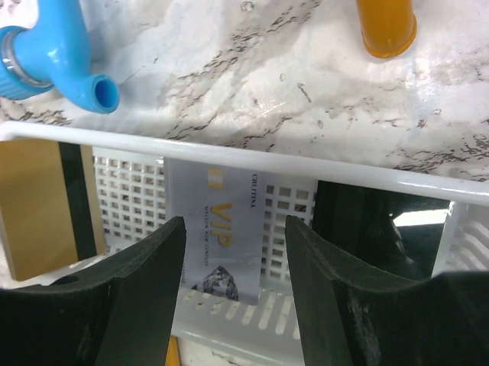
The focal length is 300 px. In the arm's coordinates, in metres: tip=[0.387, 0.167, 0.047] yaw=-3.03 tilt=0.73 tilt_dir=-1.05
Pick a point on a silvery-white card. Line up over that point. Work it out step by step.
Silvery-white card: at (219, 200)
Spot straight below the gripper: (244, 215)
Offset right in the picture ≈ -0.013 m
Offset up in the picture ≈ 0.008 m
Picture right, in the arm's axes = (cos(yaw), sin(yaw)) = (cos(-3.03), sin(-3.03)) = (-0.994, -0.111)
Picture up, in the arm's axes = (-sin(yaw), cos(yaw)) = (0.111, -0.994)
Move = offset right · picture right + offset up · picture up = -0.013 · (-0.994, -0.111) + 0.008 · (0.111, -0.994) = (0.014, -0.007) m
Target = tip + move = (0.387, 0.167) + (0.014, -0.007) = (0.401, 0.160) m
Distance to move = √(0.014² + (-0.007)²) = 0.016 m
Lined up before moving (within 0.02 m)? 0.016 < 0.02, so yes
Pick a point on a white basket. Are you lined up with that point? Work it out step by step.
White basket: at (141, 196)
Spot straight below the gripper: (244, 215)
Offset right in the picture ≈ -0.077 m
Offset up in the picture ≈ 0.002 m
Picture right, in the arm's axes = (cos(yaw), sin(yaw)) = (cos(-3.03), sin(-3.03)) = (-0.994, -0.111)
Picture up, in the arm's axes = (-sin(yaw), cos(yaw)) = (0.111, -0.994)
Move = offset right · picture right + offset up · picture up = -0.077 · (-0.994, -0.111) + 0.002 · (0.111, -0.994) = (0.077, 0.007) m
Target = tip + move = (0.387, 0.167) + (0.077, 0.007) = (0.464, 0.174) m
Distance to move = √(0.077² + 0.007²) = 0.077 m
Lined up (within 0.02 m)? 0.077 ≥ 0.02, so no
